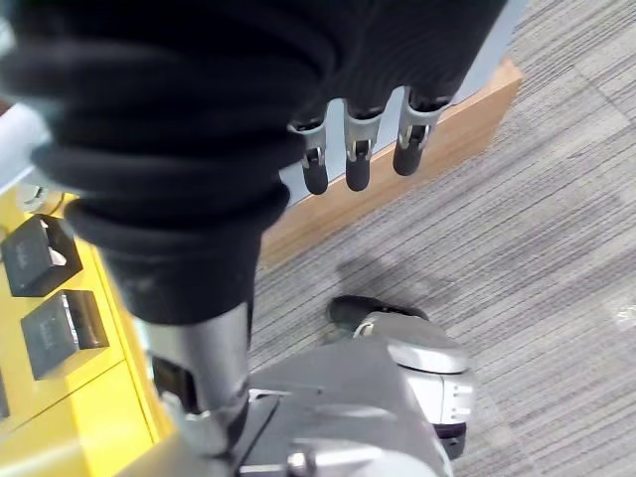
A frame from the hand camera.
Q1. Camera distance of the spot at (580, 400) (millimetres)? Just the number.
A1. 583

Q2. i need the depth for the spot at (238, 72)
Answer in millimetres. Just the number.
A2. 64

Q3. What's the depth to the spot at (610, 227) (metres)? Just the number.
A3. 0.611

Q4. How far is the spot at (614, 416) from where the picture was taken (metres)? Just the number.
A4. 0.571

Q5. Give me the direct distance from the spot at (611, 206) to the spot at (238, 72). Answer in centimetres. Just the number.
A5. 83.0

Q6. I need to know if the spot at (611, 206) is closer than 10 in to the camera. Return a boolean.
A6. false

